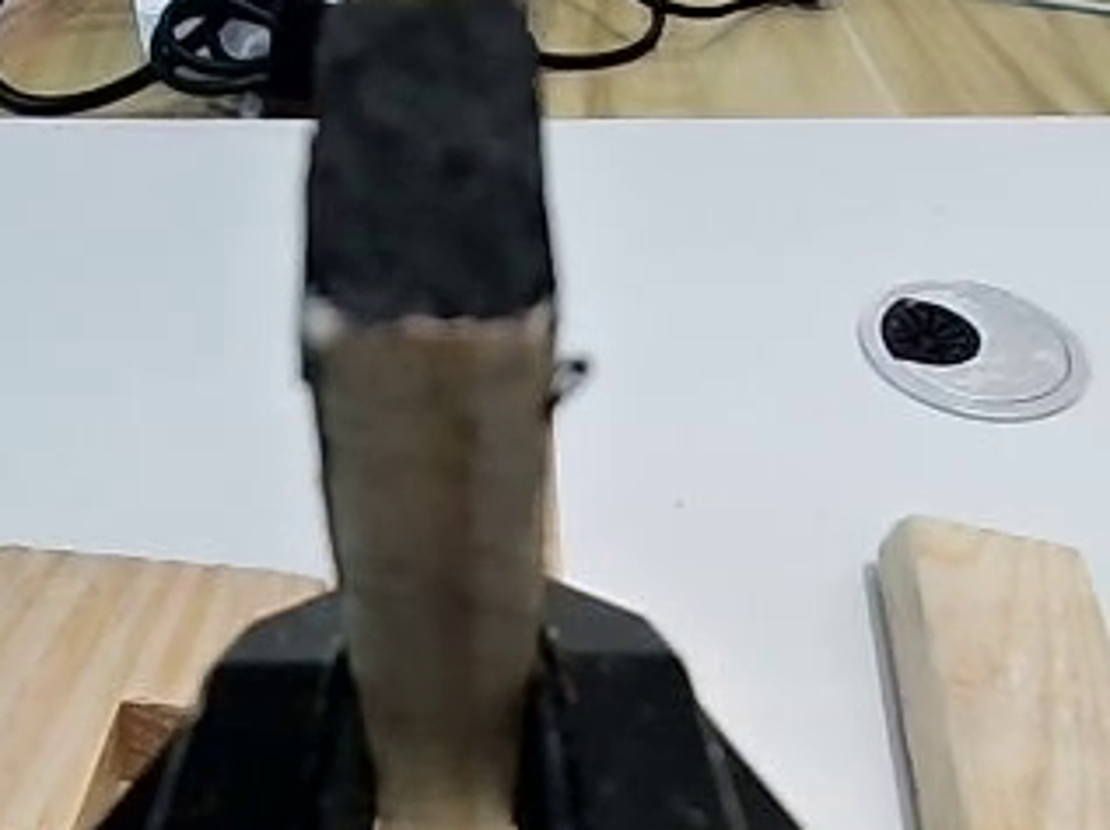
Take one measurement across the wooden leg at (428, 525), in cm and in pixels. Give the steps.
Physical size ≈ 1.3 cm
Opposite edges: (330, 525), (544, 525)
Size in the image = 544 - 330 = 214 px
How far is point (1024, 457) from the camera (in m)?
0.264
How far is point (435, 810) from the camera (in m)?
0.089
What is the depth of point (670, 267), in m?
0.316
